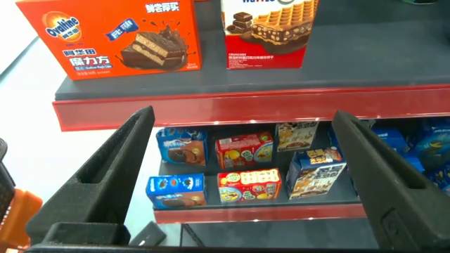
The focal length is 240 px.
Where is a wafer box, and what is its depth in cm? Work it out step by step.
Pixel: (268, 24)
Endpoints: (225, 34), (309, 34)
Size in the image = 309 - 225 = 84 px
Physical size: about 9.2 cm
Distance = focal length * physical size / size in the image = 240 * 9.2 / 84 = 26.3 cm
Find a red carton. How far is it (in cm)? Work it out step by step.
Pixel: (242, 150)
Endpoints: (216, 154), (272, 146)
Size in the image = sqrt((272 - 216)^2 + (154 - 146)^2) = 57 px
Physical size: about 14.7 cm
Distance = focal length * physical size / size in the image = 240 * 14.7 / 57 = 61.9 cm
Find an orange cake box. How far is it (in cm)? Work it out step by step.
Pixel: (117, 38)
Endpoints: (42, 40), (198, 40)
Size in the image = 198 - 42 = 156 px
Physical size: about 17.4 cm
Distance = focal length * physical size / size in the image = 240 * 17.4 / 156 = 26.8 cm
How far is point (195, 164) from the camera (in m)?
0.65
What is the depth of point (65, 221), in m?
0.07
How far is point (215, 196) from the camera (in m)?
0.59
